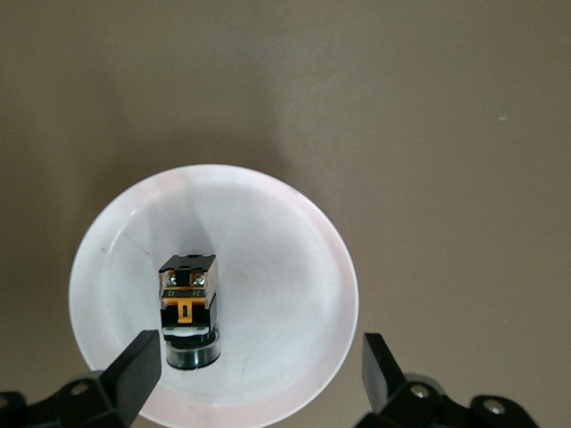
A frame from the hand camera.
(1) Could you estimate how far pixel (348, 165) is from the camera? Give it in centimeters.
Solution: It's about 23.0 centimeters away.
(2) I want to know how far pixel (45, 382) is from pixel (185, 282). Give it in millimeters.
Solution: The distance is about 145 millimeters.
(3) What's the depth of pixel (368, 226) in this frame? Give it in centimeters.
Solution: I'd estimate 23.8 centimeters.
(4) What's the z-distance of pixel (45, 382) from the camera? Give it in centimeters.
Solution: Maybe 24.2 centimeters.
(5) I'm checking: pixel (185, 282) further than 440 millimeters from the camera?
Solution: No.
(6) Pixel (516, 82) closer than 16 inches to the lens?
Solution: Yes.
